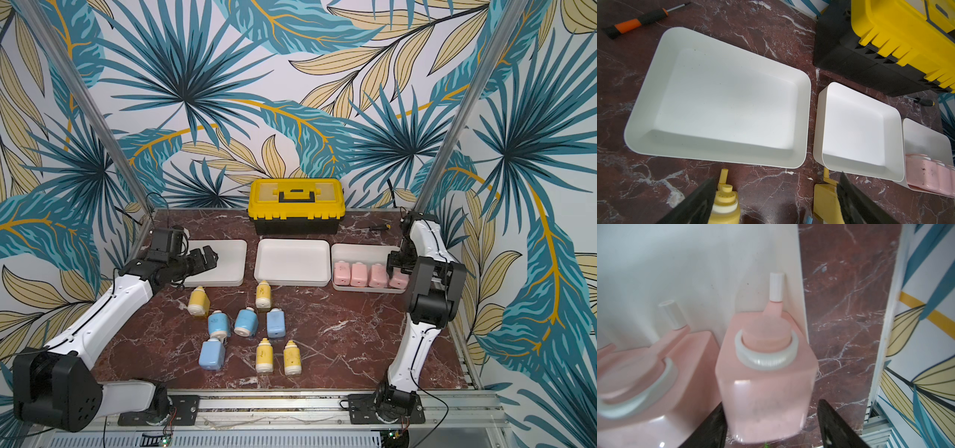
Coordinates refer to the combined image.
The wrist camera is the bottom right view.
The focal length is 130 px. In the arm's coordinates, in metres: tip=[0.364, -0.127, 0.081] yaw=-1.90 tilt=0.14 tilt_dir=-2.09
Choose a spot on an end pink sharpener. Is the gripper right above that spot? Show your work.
End pink sharpener: pixel (765, 379)
Spot straight below the gripper: (774, 405)
Gap right in the image ≈ -0.006 m
Gap up in the image ≈ 0.045 m
Image right, in the arm's axes = (cos(yaw), sin(yaw)) = (cos(-1.90), sin(-1.90)) = (-0.323, -0.946)
Image up, in the arm's axes = (-sin(yaw), cos(yaw)) = (0.946, -0.323)
Move = gap right × image right + gap up × image up = -0.006 × (-0.323, -0.946) + 0.045 × (0.946, -0.323) = (0.045, -0.009) m
New position = tip + move = (0.364, -0.127) + (0.045, -0.009) = (0.409, -0.136) m
Distance to move = √(0.045² + (-0.009)²) = 0.046 m
Lined up (within 0.02 m)? 0.046 ≥ 0.02, so no
